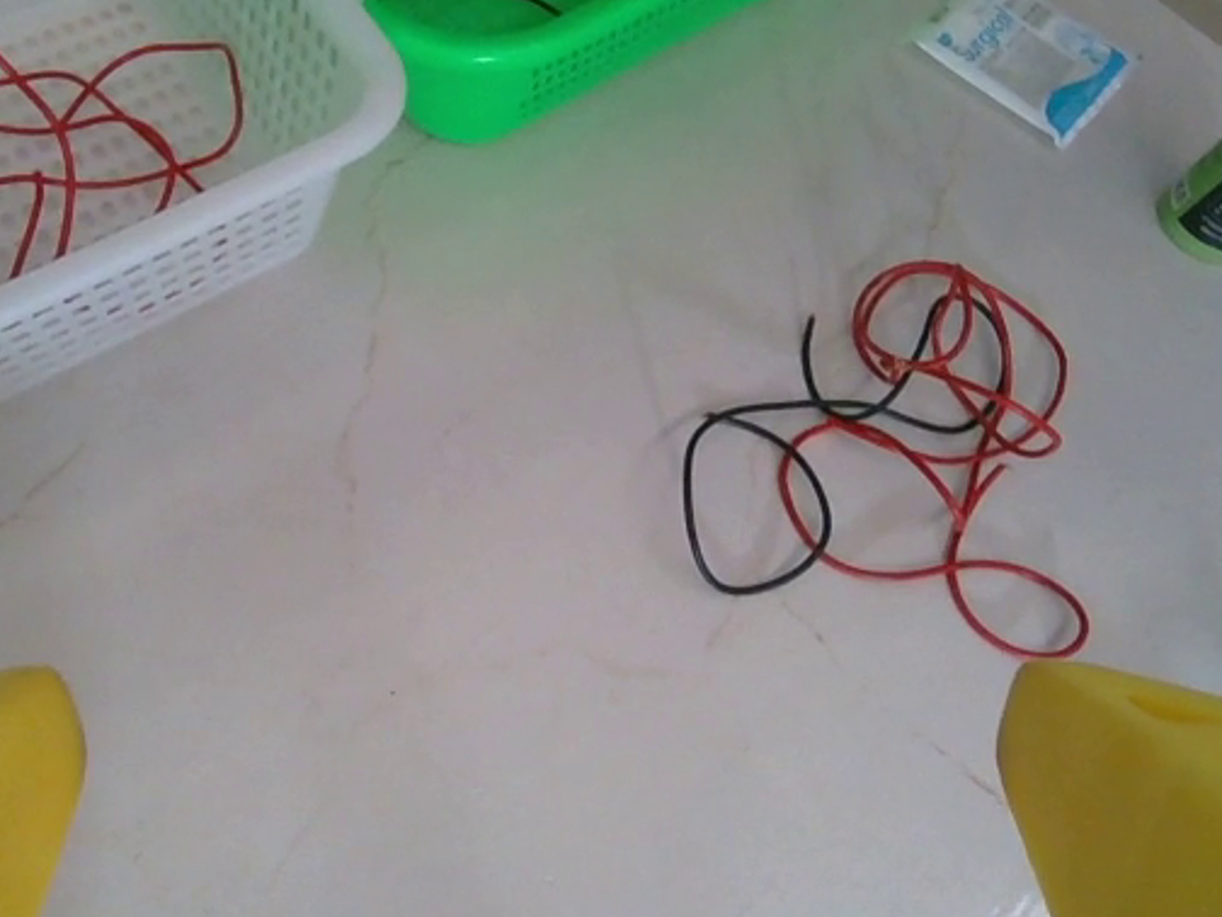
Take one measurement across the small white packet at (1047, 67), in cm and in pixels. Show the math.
Actual size ≈ 9.9 cm
Endpoints: (951, 1), (1103, 106)
Size in the image = √((1103 − 951)² + (106 − 1)²) = 185 px
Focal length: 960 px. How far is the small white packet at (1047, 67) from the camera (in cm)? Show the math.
Depth = focal length × actual size / size in the image = 960 × 9.9 / 185 = 51.4 cm
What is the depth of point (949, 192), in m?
0.473
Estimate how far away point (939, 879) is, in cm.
32.7
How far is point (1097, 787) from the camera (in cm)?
7.9
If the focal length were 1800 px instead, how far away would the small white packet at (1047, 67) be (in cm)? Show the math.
Depth = focal length × actual size / size in the image = 1800 × 9.9 / 185 = 96.3 cm
